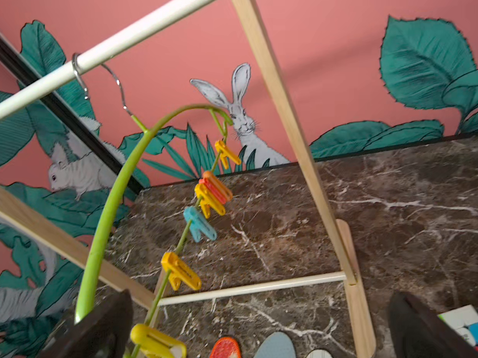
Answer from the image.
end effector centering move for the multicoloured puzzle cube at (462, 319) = right: 9.7 inches, down: 8.5 inches
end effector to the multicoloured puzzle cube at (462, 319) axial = 5.4 inches
